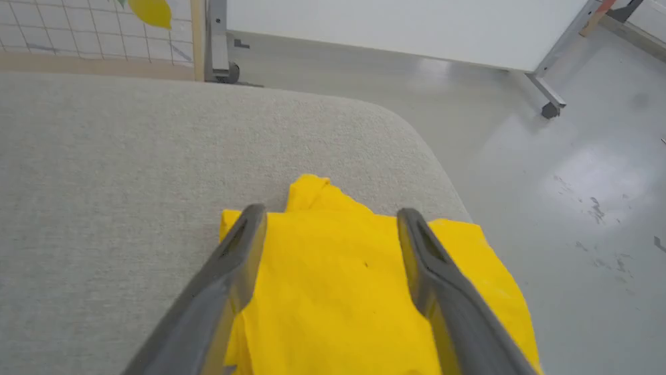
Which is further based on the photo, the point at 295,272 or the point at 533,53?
the point at 533,53

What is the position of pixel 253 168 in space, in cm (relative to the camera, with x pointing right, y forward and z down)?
(-6.6, 27.6, -1.6)

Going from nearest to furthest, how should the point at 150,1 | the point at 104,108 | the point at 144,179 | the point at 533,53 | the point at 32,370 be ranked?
the point at 32,370 < the point at 144,179 < the point at 104,108 < the point at 150,1 < the point at 533,53

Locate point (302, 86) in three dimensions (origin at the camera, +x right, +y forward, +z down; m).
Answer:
(-0.089, 0.982, -0.301)

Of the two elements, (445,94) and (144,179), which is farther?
(445,94)

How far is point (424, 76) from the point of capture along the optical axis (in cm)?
117.0

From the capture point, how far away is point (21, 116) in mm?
246

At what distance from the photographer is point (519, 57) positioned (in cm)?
119.3

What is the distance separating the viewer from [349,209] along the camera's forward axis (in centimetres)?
24.3

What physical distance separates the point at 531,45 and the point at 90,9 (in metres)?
1.294

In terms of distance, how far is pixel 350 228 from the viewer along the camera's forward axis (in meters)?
0.223

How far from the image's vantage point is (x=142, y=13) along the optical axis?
2.140 feet

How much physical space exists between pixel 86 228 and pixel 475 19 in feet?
3.815

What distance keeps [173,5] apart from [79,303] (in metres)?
0.672

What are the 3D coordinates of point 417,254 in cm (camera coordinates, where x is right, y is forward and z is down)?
(2.3, 9.0, 1.8)

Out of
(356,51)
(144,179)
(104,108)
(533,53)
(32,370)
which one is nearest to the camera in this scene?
(32,370)

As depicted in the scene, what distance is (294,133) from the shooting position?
32.2 cm

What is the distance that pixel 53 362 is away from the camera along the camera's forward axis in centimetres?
15.5

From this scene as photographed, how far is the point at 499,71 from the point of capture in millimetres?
1361

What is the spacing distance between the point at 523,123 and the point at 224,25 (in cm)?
100.4

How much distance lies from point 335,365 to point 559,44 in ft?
4.588

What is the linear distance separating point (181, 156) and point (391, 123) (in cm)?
24.0

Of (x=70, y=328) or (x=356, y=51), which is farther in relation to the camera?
(x=356, y=51)
